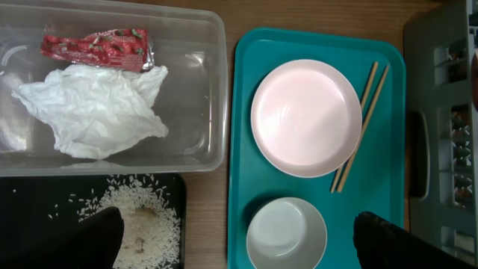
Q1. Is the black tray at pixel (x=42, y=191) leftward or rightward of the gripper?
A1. Left.

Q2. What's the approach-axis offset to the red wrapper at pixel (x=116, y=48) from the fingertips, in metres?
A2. 0.267 metres.

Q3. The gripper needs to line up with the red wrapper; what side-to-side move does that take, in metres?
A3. 0.163 metres to the left.

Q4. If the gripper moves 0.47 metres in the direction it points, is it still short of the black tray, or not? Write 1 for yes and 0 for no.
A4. 0

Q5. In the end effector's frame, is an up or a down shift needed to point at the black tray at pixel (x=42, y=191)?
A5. Down.

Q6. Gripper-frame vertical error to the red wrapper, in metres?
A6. 0.035 metres up.

